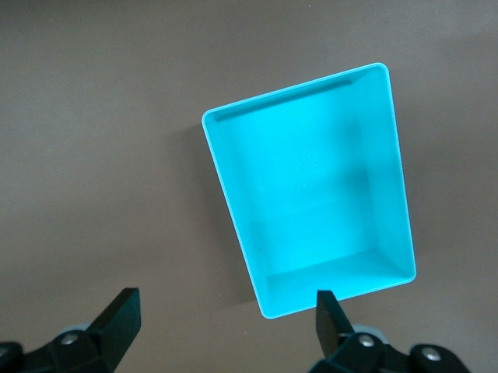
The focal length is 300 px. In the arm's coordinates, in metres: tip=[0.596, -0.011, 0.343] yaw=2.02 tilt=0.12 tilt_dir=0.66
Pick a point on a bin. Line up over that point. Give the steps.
Bin: pixel (311, 194)
Going straight down, the gripper lands at: (236, 178)
Gap right in the picture ≈ 0.122 m
Gap up in the picture ≈ -0.029 m
Picture right, in the arm's axes = (cos(yaw), sin(yaw)) = (cos(2.02), sin(2.02)) = (-0.434, 0.901)
Picture up, in the arm's axes = (-sin(yaw), cos(yaw)) = (-0.901, -0.434)
Move = gap right · picture right + gap up · picture up = 0.122 · (-0.434, 0.901) + (-0.029) · (-0.901, -0.434) = (-0.027, 0.123) m
New position = tip + move = (0.596, -0.011) + (-0.027, 0.123) = (0.569, 0.112) m
Length of the move = √((-0.027)² + 0.123²) = 0.126 m
Already lined up (within 0.02 m)? 0.126 ≥ 0.02, so no
